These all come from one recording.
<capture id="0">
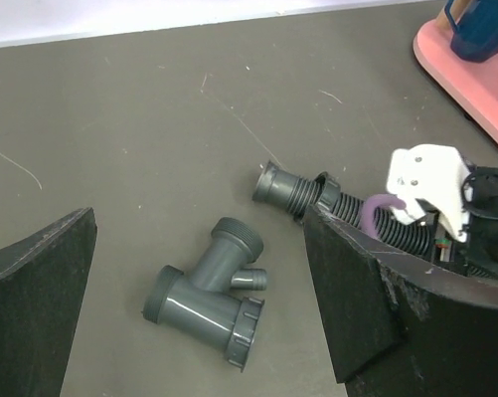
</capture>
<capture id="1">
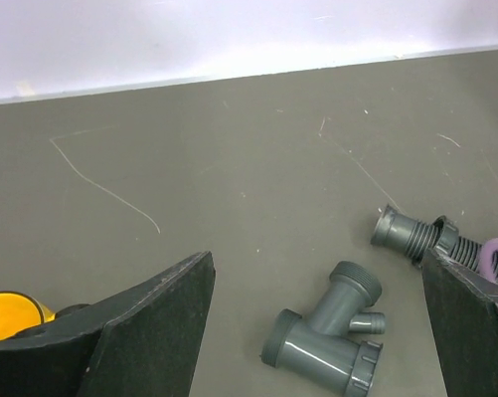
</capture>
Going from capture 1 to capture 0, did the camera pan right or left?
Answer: right
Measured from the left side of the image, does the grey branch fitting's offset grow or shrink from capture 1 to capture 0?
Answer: shrink
